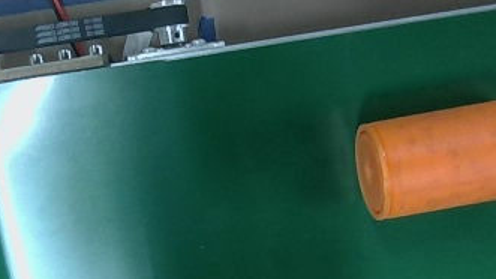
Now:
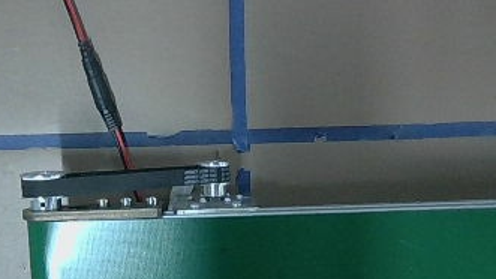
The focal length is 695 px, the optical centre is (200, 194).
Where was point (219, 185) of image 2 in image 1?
[176, 27]
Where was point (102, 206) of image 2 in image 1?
[36, 62]
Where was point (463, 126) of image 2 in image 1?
out of view
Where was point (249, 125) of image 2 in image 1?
out of view
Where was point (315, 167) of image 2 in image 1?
[288, 4]
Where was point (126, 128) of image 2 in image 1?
out of view
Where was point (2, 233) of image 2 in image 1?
out of view
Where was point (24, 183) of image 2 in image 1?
out of view
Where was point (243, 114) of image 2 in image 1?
out of view
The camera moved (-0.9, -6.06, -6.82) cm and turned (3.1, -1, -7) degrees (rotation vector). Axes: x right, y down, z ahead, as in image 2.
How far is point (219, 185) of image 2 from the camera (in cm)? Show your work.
Same point in image 1: (176, 27)
Lens distortion: small
Corrected for the turn = (176, 27) rotated by (-3.1, 1, 7) degrees = (206, 65)
Shift in y = 65 - 185 = -120 px
Pixels from centre = 65 - 194 = -129 px
Depth = (focal length * move down - pixels from centre * move ahead) / shift = (695 * (-6.06) - (-129) * (-6.82)) / (-120) = (-4211.7 - 879.78) / (-120) = -5091.48 / (-120) = 42.4 cm
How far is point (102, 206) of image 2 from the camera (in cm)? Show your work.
Same point in image 1: (36, 62)
Lens distortion: small
Corrected for the turn = (36, 62) rotated by (-3.1, 1, 7) degrees = (65, 83)
Shift in y = 83 - 206 = -123 px
Pixels from centre = 83 - 194 = -111 px
Depth = (focal length * move down - pixels from centre * move ahead) / shift = (695 * (-6.06) - (-111) * (-6.82)) / (-123) = (-4211.7 - 757.02) / (-123) = -4968.72 / (-123) = 40.4 cm
